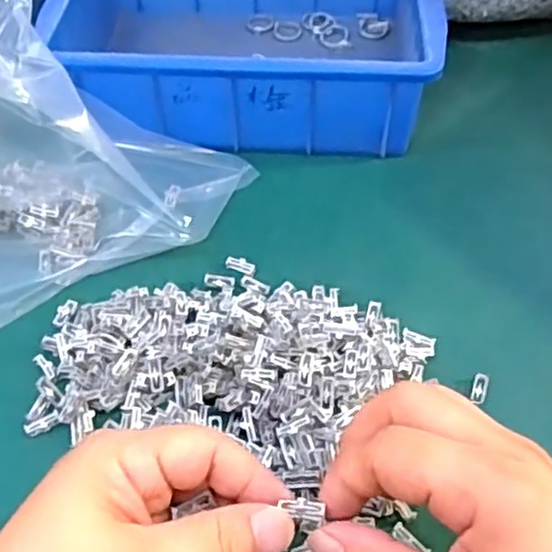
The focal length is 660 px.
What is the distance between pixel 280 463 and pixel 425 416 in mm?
85

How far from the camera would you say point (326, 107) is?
398 millimetres

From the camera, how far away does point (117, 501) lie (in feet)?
0.692

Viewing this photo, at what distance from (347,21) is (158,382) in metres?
0.333

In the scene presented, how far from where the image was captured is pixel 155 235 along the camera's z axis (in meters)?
0.377

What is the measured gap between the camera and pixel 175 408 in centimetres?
31.0

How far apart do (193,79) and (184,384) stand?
186 millimetres

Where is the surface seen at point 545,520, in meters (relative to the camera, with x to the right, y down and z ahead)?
(0.077, 0.070, 0.192)

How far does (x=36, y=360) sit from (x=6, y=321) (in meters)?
0.038

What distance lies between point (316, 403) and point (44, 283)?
6.60 inches

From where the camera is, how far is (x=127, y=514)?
21.2 centimetres

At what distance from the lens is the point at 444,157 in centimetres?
42.1

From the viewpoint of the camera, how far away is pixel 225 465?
23.1cm

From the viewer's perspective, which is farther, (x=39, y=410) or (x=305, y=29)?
(x=305, y=29)

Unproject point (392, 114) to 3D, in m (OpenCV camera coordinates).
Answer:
(0.070, -0.097, 0.399)

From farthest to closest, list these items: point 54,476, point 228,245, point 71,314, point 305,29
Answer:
point 305,29 → point 228,245 → point 71,314 → point 54,476

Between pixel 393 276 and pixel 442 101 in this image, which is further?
pixel 442 101

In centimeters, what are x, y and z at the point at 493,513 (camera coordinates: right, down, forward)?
(6.3, 6.9, 19.4)

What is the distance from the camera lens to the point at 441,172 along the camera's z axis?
41.2 cm

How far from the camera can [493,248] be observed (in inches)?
14.61

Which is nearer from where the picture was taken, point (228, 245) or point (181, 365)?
point (181, 365)

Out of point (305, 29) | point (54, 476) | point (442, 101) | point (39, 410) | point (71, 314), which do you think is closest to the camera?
point (54, 476)

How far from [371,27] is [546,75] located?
0.434 ft
